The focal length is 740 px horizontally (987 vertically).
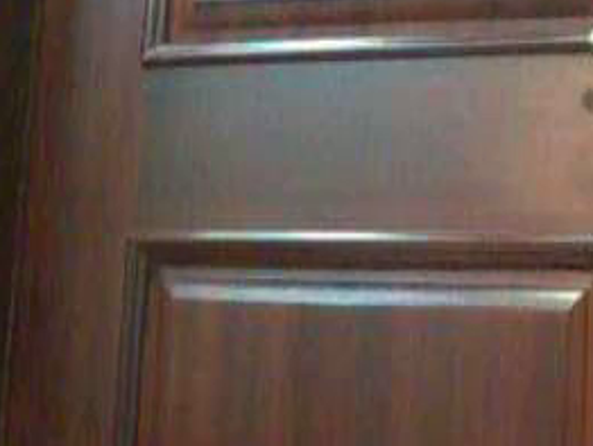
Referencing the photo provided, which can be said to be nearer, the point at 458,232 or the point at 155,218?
the point at 458,232

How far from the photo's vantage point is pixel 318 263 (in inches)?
25.67

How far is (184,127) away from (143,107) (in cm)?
4.5

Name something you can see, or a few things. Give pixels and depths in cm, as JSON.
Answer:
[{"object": "dark wooden door", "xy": [385, 254], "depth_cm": 63.3}]

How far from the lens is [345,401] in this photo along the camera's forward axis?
0.620m

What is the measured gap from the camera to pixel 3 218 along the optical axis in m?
0.735

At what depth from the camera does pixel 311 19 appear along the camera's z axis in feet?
2.301

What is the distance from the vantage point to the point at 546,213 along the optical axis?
1.942ft

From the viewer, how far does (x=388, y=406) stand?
60.7 centimetres

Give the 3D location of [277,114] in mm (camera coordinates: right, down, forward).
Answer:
(-13, -72, 694)

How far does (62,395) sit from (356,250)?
0.945 feet

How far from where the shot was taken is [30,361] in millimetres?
725

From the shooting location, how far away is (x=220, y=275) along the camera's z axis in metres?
0.681

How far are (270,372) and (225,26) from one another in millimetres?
249

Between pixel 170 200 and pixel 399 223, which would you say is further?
pixel 170 200

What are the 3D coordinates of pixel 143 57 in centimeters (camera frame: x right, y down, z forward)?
(-13.7, -11.3, 75.1)

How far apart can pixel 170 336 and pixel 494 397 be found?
0.292m

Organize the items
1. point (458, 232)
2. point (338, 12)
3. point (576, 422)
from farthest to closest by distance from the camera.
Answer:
point (338, 12) → point (458, 232) → point (576, 422)
